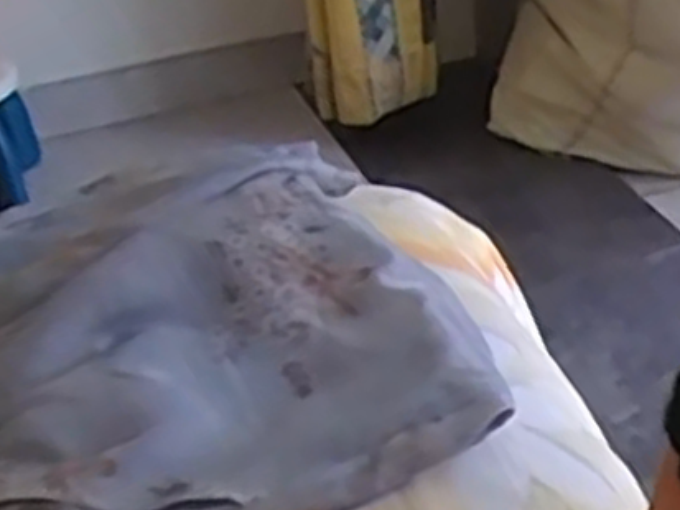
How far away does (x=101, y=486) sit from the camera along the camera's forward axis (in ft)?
2.04

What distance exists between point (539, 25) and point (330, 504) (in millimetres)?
1521

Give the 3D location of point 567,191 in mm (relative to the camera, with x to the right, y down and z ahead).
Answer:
(345, -96, 1821)

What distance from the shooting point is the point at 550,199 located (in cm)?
179.8

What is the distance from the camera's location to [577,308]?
1512 mm

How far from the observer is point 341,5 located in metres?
1.87

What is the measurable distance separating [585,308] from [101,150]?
3.123 feet

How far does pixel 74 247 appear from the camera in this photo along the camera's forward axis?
0.77m

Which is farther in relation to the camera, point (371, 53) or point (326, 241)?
point (371, 53)

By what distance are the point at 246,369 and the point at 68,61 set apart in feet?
4.51

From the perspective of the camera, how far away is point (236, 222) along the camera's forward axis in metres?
0.76

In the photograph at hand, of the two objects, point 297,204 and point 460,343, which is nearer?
point 460,343

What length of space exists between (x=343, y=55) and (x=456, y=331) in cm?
123.5

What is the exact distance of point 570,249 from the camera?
1673 mm

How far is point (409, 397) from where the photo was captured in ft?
2.14

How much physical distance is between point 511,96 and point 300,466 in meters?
1.42

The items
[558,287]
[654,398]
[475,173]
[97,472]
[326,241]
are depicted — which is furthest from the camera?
[475,173]

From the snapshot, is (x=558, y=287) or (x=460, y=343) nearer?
(x=460, y=343)

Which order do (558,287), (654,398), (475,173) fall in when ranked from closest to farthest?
(654,398)
(558,287)
(475,173)

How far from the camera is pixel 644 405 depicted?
136.5 cm

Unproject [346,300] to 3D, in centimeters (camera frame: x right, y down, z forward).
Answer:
(0.4, 2.7, 73.4)

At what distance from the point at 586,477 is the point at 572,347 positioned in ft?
2.63

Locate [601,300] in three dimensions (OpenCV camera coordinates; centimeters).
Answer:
(33.2, 5.7, 152.3)
